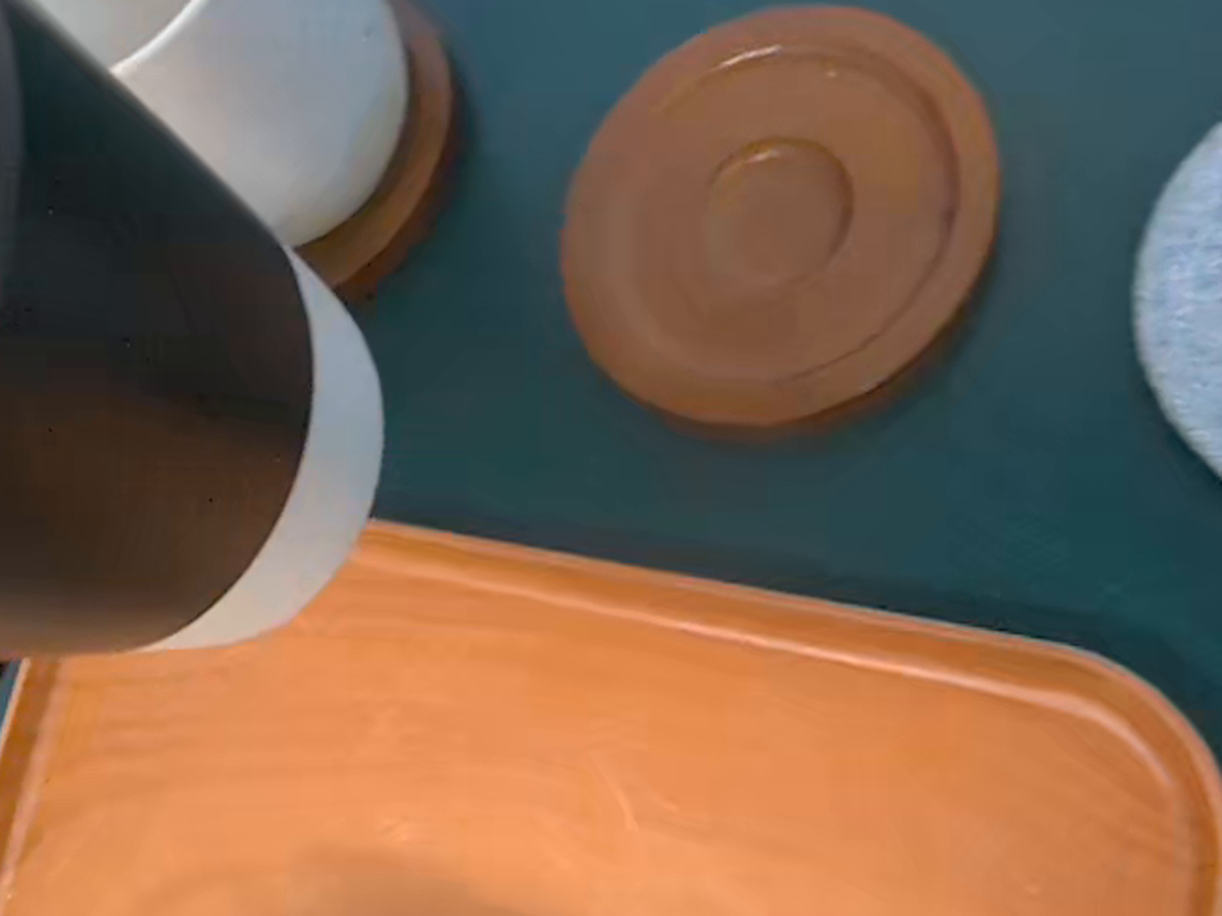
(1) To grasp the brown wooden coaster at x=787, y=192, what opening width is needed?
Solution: 4.3 inches
